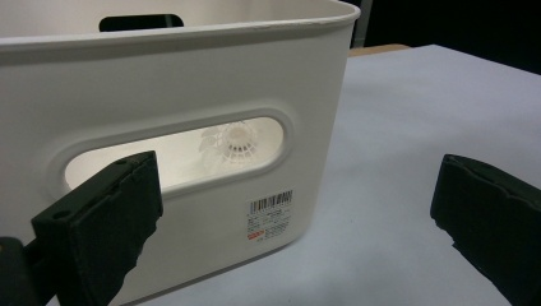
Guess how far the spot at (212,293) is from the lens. 17.3 centimeters
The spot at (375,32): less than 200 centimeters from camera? yes
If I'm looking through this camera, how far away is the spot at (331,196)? 24.1 centimeters
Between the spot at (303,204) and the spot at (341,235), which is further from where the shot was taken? the spot at (341,235)
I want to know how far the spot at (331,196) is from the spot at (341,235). 4.0 centimeters
